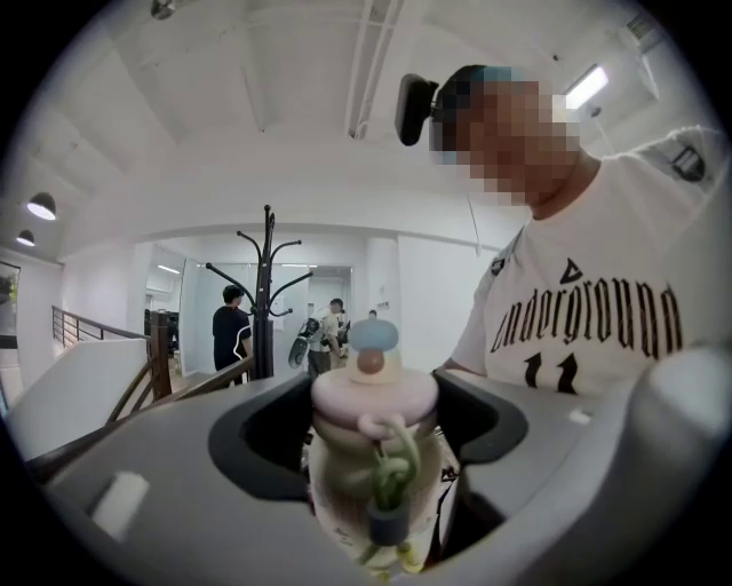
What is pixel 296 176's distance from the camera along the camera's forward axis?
4.990ft

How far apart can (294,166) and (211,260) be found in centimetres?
288.2

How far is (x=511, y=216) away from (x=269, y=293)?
3143 mm

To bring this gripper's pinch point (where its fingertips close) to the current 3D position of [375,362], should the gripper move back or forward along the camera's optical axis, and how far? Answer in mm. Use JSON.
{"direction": "back", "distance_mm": 19}

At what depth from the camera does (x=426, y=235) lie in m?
1.691

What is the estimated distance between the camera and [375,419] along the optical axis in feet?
0.247

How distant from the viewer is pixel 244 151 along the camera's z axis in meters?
1.435

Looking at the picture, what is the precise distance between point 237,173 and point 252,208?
0.588 metres

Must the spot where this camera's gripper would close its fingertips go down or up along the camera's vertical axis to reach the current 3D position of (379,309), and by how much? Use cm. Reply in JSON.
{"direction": "down", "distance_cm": 22.7}

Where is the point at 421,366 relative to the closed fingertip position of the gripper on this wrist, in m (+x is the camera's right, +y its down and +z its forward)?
(0.496, 0.696, 1.433)

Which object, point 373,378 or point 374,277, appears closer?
point 373,378

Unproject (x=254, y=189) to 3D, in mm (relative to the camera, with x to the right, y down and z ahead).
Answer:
(-1173, -1025, 1420)

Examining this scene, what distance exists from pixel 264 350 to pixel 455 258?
190.2cm

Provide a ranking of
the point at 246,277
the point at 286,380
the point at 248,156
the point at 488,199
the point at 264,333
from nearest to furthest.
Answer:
1. the point at 286,380
2. the point at 264,333
3. the point at 248,156
4. the point at 488,199
5. the point at 246,277

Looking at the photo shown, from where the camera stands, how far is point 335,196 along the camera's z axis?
156.4cm

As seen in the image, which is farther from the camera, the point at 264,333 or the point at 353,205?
the point at 353,205

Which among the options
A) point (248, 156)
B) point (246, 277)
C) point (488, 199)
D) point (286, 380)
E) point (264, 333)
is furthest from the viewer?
point (246, 277)

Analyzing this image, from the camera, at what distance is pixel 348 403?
81 mm

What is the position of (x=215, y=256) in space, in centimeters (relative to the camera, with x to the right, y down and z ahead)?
(-317.7, -67.4, 282.9)

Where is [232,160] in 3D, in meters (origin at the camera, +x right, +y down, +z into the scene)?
(-1.586, -1.499, 1.398)

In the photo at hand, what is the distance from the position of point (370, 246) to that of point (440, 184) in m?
1.624

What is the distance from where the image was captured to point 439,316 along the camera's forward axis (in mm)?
1650

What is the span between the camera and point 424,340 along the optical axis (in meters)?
1.585

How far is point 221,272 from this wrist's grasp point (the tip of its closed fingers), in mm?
646

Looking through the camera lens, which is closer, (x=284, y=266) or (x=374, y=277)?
(x=374, y=277)

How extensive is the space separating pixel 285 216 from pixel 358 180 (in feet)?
2.775

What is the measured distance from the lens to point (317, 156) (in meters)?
1.596
